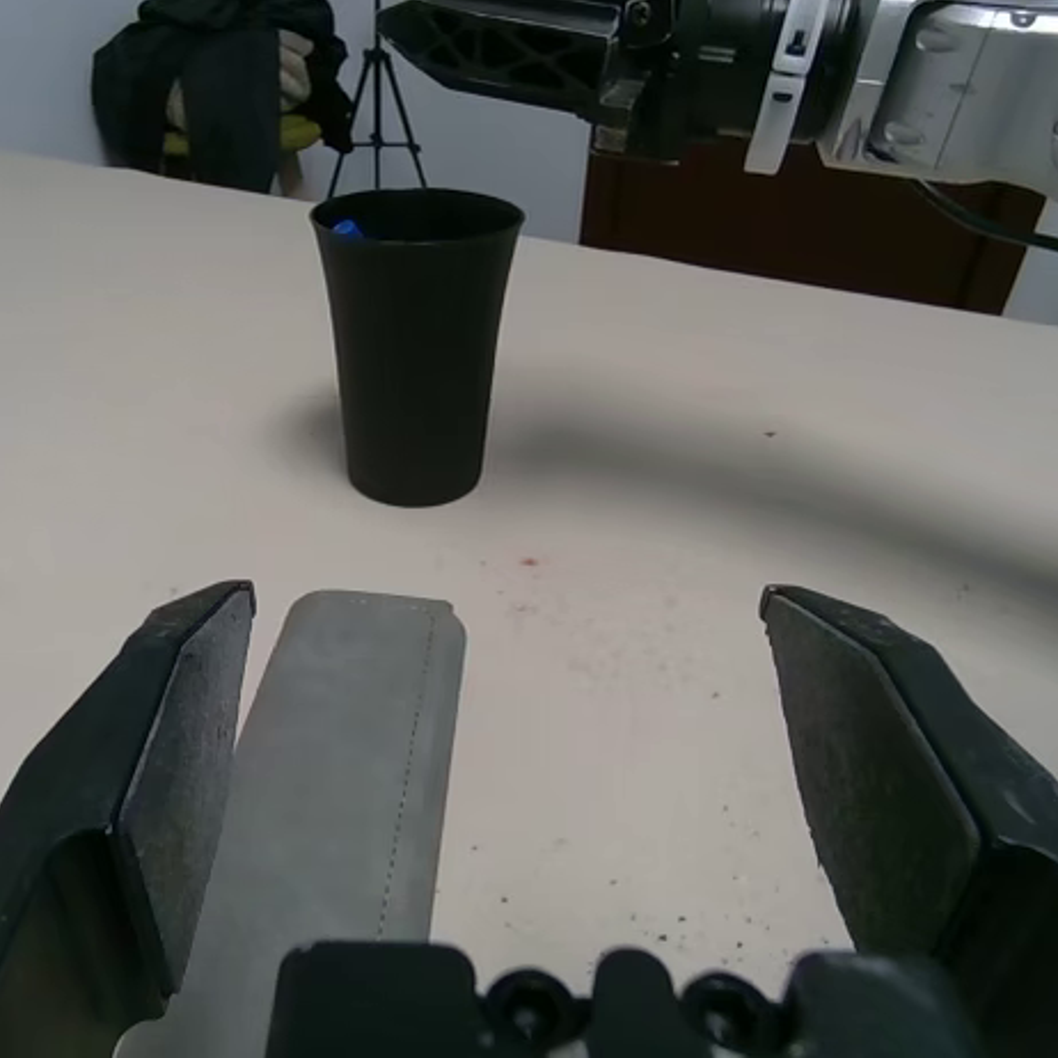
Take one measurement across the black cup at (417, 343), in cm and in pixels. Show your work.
Real span ≈ 13.1 cm
Edges: (417, 191), (417, 504)
Apparent span = 504 - 191 = 313 px
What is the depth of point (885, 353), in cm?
52.2
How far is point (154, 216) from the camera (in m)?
0.771
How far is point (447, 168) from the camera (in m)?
2.421
